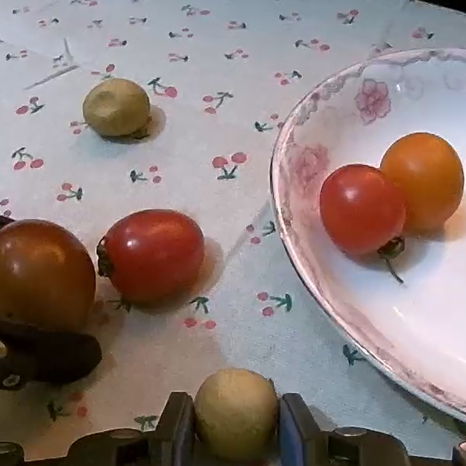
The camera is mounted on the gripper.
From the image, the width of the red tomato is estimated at 27 millimeters.
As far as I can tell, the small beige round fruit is 130 millimeters from the camera.
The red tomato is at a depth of 175 millimeters.
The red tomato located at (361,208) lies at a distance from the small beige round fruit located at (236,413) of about 79 millimeters.
